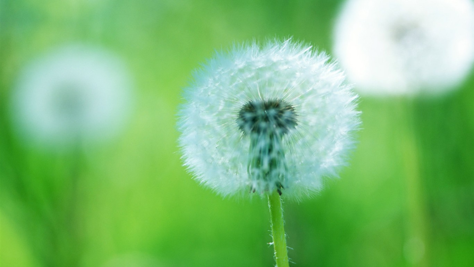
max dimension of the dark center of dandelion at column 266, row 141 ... 20 mm
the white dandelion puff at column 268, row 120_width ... 41 mm
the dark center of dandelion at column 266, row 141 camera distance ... 148 mm
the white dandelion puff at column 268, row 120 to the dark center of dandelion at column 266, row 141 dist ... 5 mm
